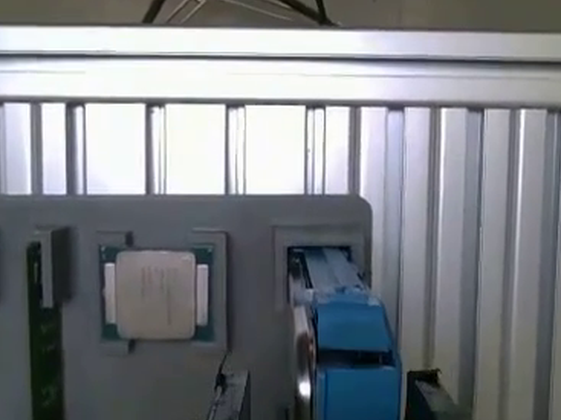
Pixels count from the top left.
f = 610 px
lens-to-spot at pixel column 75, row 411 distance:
296 mm
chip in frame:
yes
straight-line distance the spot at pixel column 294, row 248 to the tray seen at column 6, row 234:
137 mm
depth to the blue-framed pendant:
not visible
